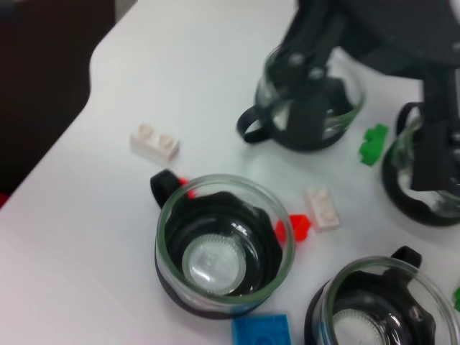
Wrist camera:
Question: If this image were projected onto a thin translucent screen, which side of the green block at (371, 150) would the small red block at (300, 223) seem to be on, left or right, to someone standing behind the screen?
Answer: right

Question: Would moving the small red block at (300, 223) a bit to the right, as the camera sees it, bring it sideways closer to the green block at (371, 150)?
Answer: yes

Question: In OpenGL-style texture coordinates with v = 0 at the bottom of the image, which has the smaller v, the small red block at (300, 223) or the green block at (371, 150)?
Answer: the small red block

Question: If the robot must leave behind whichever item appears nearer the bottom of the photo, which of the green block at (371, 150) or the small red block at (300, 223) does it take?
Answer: the green block

